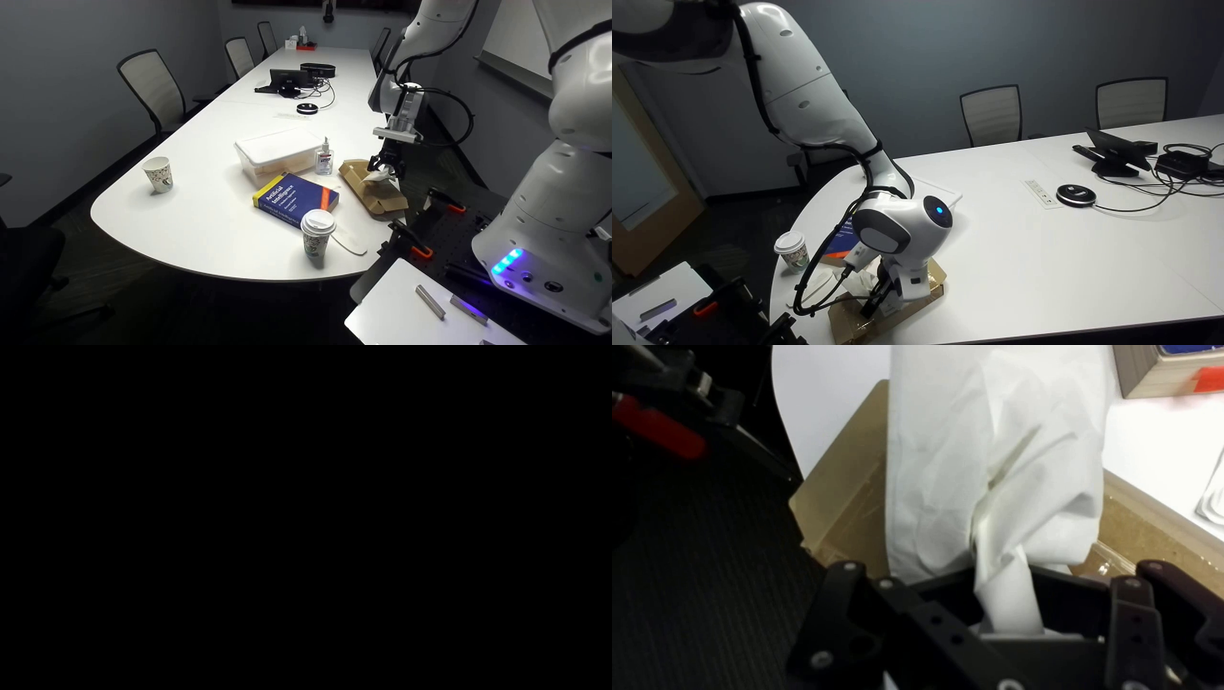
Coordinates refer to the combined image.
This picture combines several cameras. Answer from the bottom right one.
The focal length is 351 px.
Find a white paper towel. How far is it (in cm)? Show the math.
Location: (941, 474)
Endpoints: (886, 484), (1103, 490)
Apparent span = sqrt((1103 - 886)^2 + (490 - 484)^2) = 217 px
Real span: about 8.2 cm
Depth = focal length * real span / apparent span = 351 * 8.2 / 217 = 13.3 cm
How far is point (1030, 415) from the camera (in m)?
0.126
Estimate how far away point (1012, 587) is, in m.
0.117
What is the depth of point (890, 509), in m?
0.131
